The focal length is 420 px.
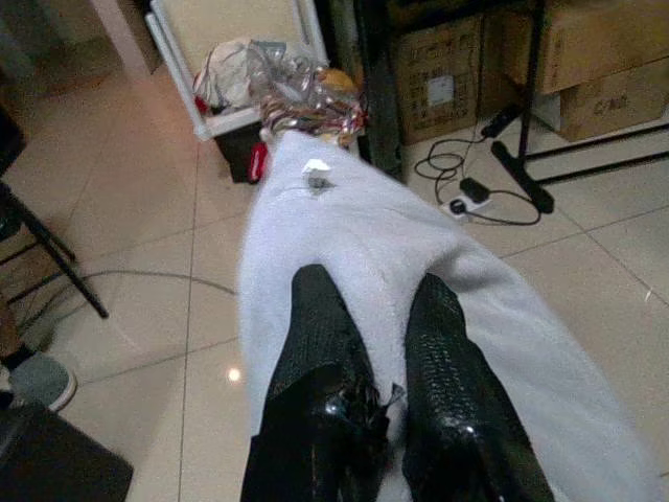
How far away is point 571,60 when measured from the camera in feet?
4.005

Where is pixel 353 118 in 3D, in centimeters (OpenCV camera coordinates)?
(5.1, -36.6, 121.2)

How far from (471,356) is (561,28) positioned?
1392 mm

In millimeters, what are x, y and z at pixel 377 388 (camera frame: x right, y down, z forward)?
(6, 21, 63)

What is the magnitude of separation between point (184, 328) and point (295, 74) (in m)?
0.762

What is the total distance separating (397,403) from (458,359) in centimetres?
1.1

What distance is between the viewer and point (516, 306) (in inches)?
4.82

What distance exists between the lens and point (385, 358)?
0.214 ft

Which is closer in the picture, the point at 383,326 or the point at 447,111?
the point at 383,326

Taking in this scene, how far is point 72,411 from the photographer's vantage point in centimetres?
108.6

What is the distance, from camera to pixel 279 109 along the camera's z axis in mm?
1217

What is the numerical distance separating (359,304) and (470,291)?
0.059m

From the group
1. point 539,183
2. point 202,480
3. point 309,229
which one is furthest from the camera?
point 539,183

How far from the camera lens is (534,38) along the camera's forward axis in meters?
1.064

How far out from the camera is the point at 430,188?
138.8 cm

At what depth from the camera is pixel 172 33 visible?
5.056ft

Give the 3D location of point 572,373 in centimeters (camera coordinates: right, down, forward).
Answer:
(6.4, 3.4, 11.5)

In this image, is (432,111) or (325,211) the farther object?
(432,111)

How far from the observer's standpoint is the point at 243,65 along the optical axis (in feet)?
4.797

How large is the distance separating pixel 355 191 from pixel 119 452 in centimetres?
109.3

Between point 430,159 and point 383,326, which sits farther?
point 430,159

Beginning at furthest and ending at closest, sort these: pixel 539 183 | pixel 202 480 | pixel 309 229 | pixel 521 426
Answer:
pixel 539 183 → pixel 202 480 → pixel 309 229 → pixel 521 426

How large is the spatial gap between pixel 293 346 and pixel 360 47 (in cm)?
115.6
